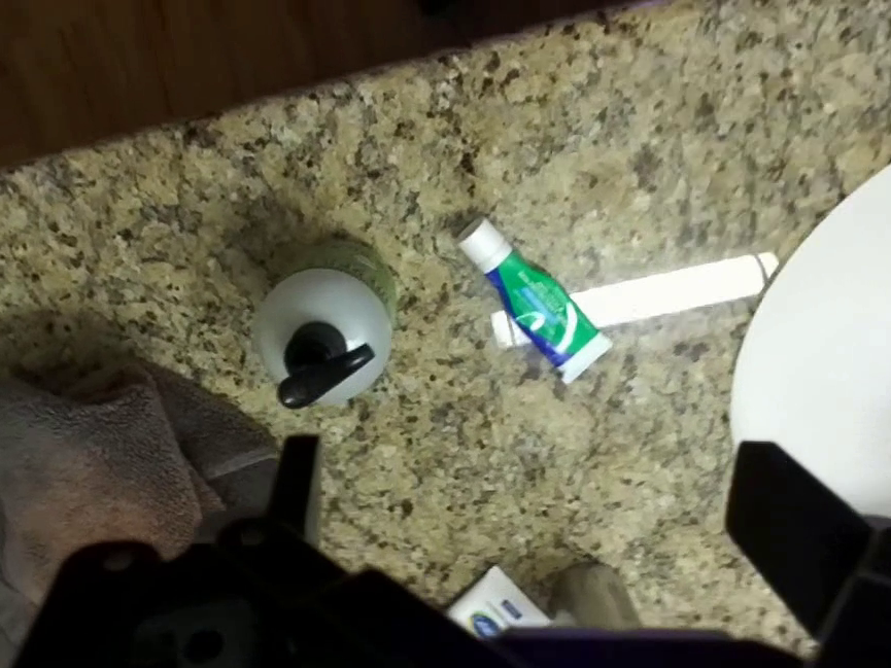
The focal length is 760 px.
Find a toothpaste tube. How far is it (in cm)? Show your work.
Pixel: (544, 312)
Endpoints: (469, 226), (590, 364)
Size in the image = √((590 - 469)² + (364 - 226)²) = 184 px
True size ≈ 11.6 cm
Distance = focal length · true size / size in the image = 760 · 11.6 / 184 = 47.9 cm
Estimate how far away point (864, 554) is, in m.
0.115
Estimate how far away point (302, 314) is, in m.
0.346
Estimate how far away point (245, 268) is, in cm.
46.9
